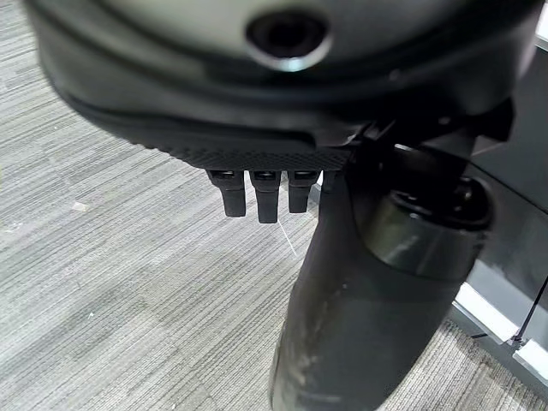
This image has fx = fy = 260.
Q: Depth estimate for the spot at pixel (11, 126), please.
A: around 73.7 centimeters
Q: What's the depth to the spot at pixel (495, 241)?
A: around 51.6 centimeters
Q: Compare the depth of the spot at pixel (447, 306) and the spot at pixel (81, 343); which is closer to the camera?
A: the spot at pixel (447, 306)
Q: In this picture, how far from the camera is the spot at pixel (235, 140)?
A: around 6.3 centimeters
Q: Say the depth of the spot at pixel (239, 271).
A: around 57.5 centimeters
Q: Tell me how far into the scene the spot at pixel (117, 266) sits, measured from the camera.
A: around 56.1 centimeters
